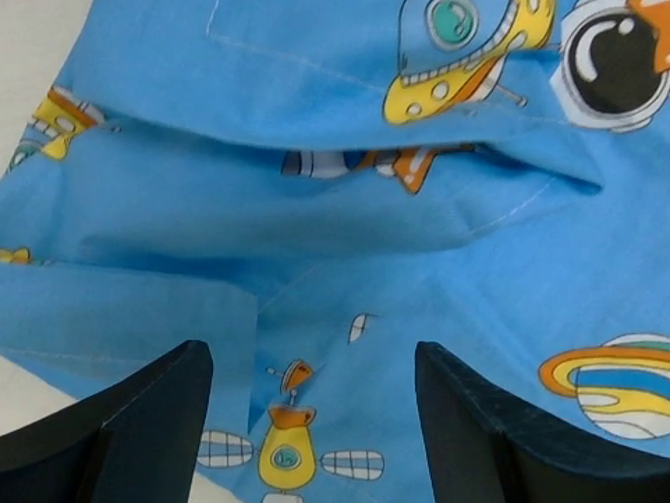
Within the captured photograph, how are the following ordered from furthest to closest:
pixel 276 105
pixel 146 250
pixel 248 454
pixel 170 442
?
pixel 248 454
pixel 146 250
pixel 276 105
pixel 170 442

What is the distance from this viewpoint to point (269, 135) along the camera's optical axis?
135mm

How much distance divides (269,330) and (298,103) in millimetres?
78

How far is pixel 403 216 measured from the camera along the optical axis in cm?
14.6

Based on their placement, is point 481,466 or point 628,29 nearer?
point 481,466

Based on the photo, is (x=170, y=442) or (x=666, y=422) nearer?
(x=170, y=442)

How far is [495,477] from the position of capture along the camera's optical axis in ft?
0.25

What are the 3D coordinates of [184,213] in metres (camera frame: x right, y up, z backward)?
(-0.042, 0.010, -0.151)

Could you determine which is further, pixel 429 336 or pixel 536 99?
pixel 429 336

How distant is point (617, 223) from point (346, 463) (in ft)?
0.39

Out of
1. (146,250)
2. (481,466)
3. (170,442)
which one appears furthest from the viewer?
(146,250)

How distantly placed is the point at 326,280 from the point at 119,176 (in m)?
0.07

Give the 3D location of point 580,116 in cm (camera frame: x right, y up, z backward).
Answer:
(6.9, 3.8, -15.5)

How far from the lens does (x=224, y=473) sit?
0.641 ft

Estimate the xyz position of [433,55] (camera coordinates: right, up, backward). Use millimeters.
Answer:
(24, 48, -138)

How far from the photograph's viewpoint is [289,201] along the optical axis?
0.15 m

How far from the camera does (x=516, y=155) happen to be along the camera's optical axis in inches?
5.40

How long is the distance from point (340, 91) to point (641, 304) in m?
0.11

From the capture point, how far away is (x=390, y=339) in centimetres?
17.6

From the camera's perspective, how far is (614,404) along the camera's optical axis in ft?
0.56

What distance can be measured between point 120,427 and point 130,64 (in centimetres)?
9.2

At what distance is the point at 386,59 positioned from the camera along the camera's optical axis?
0.14m
